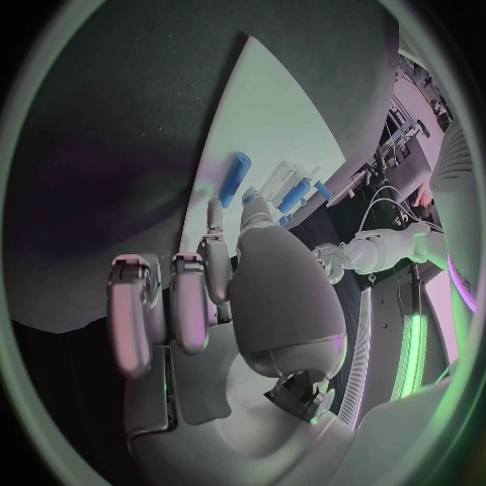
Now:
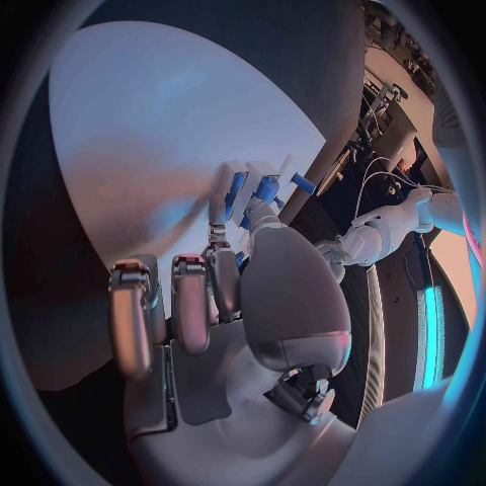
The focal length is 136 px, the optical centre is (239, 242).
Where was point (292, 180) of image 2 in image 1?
[314, 185]
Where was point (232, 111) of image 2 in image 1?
[300, 133]
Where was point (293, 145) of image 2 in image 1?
[322, 160]
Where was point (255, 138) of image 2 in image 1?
[304, 151]
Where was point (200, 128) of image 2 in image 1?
[284, 137]
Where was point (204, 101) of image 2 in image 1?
[291, 124]
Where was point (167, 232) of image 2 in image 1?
[236, 195]
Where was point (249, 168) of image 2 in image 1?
[295, 169]
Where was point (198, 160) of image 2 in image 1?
[274, 155]
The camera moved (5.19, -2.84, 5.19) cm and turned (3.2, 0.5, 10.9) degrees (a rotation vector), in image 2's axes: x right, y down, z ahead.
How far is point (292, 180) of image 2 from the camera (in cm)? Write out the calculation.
Same point in image 1: (314, 185)
Lens distortion: too large to triangulate
Estimated depth ≈ 23.2 cm
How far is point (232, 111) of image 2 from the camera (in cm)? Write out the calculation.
Same point in image 1: (300, 133)
Lens distortion: too large to triangulate
Estimated depth ≈ 7.8 cm
